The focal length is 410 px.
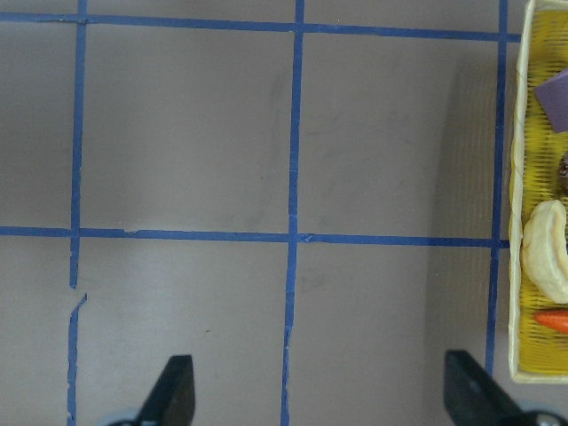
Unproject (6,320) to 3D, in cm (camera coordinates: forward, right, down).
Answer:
(45.9, -31.2, 11.9)

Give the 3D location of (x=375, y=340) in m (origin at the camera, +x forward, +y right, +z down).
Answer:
(0.474, 0.104, 0.145)

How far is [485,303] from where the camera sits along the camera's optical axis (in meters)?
0.477

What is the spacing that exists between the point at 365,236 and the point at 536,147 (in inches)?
8.70

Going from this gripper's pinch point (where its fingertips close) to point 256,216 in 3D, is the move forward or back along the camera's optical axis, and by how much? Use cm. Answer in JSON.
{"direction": "forward", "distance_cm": 30.6}

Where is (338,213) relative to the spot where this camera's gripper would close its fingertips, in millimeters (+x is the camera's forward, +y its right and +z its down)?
(310, 49, -59)

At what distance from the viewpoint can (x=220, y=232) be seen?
1.529 feet

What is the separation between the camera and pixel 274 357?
0.471 m

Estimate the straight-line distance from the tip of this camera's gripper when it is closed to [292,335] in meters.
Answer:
0.321

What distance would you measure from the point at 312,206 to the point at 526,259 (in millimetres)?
237

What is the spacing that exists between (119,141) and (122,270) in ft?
0.474

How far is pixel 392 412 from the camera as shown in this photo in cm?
47.6

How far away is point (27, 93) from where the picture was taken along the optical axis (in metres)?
0.456

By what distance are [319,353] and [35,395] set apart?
32.5 centimetres

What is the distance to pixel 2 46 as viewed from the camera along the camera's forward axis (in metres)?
0.454

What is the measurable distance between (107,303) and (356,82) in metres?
0.376

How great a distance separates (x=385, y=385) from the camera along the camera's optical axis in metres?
0.476

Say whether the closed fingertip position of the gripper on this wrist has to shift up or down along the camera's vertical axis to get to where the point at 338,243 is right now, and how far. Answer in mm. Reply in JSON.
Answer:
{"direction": "up", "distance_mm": 24}

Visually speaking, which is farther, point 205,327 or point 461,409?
point 205,327

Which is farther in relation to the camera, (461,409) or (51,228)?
(51,228)

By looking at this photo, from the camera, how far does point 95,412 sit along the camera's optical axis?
464 millimetres

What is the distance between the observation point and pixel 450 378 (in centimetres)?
13.9

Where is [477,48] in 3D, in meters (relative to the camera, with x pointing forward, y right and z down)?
(0.471, 0.220, -0.190)

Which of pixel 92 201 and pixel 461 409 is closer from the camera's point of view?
pixel 461 409

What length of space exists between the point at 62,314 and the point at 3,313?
6.6 cm
